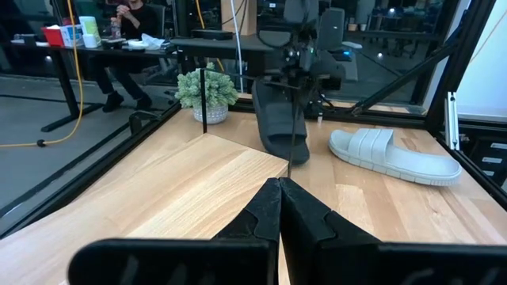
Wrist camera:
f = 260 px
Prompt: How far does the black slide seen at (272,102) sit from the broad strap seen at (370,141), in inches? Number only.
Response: 8.5

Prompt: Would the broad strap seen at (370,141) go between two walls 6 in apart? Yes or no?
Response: yes

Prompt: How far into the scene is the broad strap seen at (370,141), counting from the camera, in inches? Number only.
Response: 20.4

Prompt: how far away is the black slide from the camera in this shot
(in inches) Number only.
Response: 21.6

